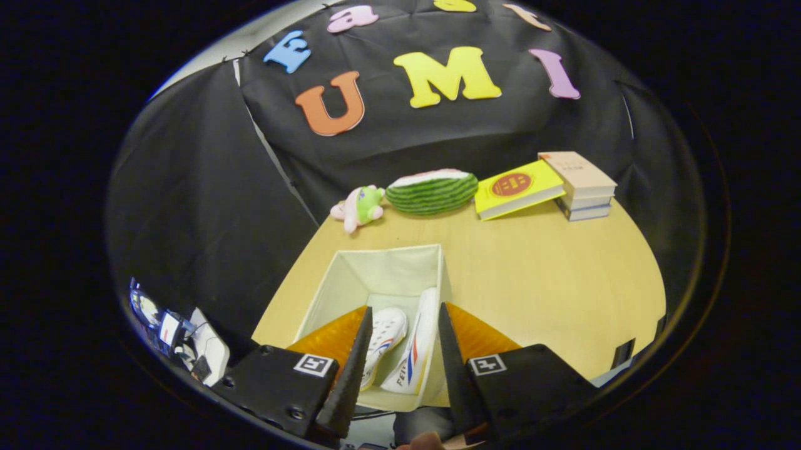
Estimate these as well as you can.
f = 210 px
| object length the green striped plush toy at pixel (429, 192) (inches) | 11.8 |
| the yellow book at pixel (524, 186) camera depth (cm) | 52.8 |
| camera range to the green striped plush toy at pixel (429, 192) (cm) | 60.0 |
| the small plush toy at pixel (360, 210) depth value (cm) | 69.5 |
